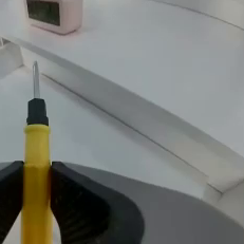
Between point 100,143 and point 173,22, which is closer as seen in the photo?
point 100,143

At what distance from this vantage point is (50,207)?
10.4cm

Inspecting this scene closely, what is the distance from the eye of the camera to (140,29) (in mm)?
320

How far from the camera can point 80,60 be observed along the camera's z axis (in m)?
0.204

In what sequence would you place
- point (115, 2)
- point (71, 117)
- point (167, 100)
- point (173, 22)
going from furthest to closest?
point (115, 2) > point (173, 22) > point (71, 117) > point (167, 100)

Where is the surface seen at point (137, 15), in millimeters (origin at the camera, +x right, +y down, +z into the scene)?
(66, -276, 397)

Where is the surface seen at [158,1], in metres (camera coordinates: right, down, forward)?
(0.193, -0.455, 0.578)

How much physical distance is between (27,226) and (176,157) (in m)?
0.243

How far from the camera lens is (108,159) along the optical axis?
0.258m

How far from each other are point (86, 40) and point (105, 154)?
0.192 m

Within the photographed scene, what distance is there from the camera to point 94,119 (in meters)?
0.297

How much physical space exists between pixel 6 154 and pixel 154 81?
0.788 ft

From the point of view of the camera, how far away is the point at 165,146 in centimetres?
29.0

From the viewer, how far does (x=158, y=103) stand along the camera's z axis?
0.182m

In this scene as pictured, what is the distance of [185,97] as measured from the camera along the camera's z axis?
199 mm

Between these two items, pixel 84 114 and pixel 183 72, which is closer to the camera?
pixel 183 72

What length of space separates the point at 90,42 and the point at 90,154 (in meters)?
0.183
